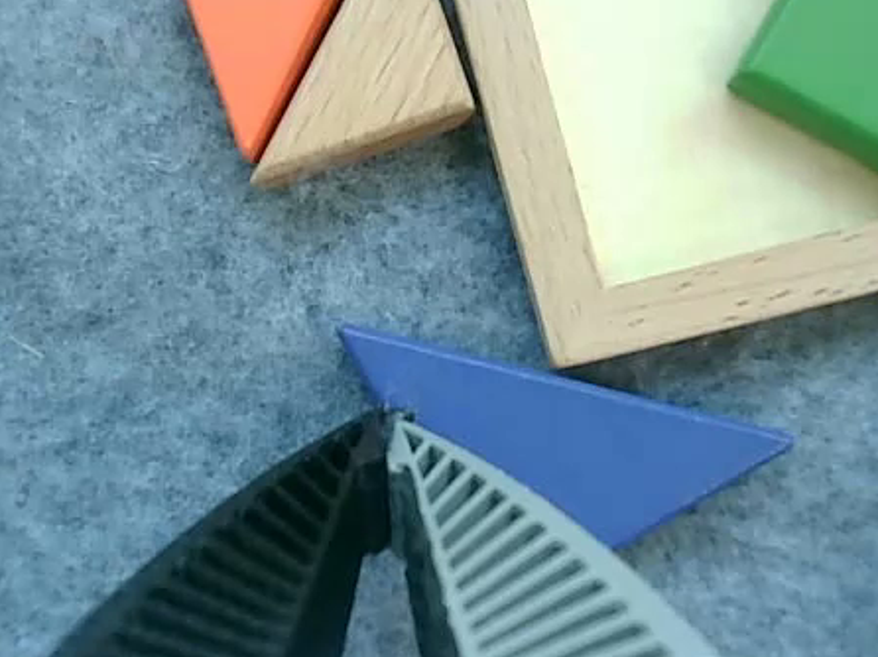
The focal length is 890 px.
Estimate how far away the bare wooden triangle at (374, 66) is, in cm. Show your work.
Real span ≈ 2.4 cm
Opposite edges: (322, 39), (467, 115)
Span in the image = √((467 - 322)² + (115 - 39)²) = 164 px
Distance from the camera = focal length × real span / span in the image = 890 × 2.4 / 164 = 13.0 cm
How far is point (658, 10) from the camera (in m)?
0.132
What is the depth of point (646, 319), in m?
0.122
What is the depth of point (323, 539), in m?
0.100
